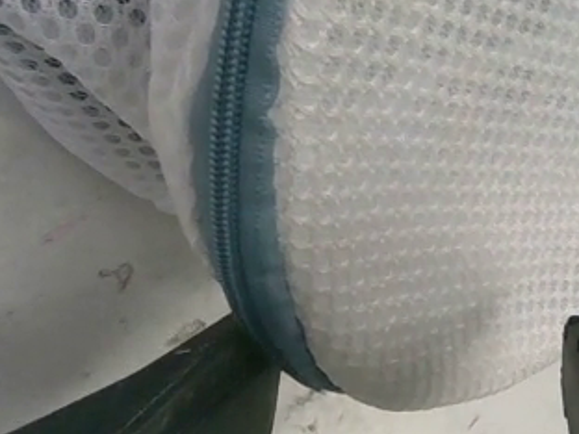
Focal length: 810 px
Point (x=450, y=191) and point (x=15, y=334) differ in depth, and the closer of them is point (x=450, y=191).
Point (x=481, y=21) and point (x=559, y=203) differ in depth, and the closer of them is point (x=481, y=21).
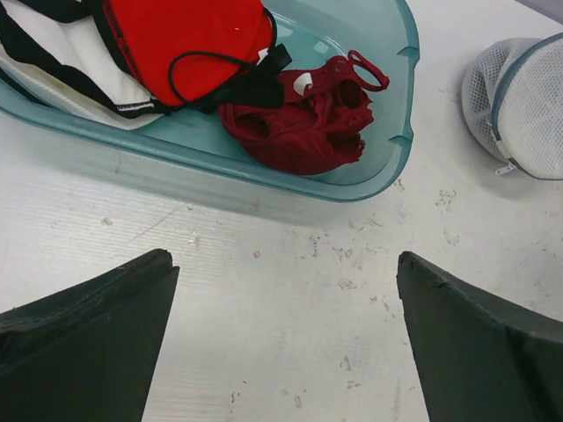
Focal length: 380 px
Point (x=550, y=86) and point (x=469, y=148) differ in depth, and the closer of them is point (x=550, y=86).
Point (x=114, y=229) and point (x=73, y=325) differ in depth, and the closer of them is point (x=73, y=325).
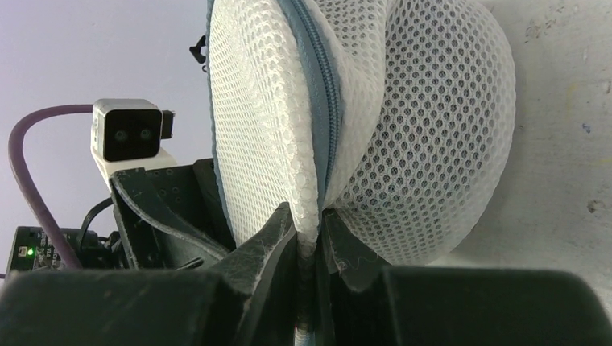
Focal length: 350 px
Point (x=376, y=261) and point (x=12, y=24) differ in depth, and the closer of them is point (x=376, y=261).
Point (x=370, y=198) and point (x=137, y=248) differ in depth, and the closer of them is point (x=370, y=198).
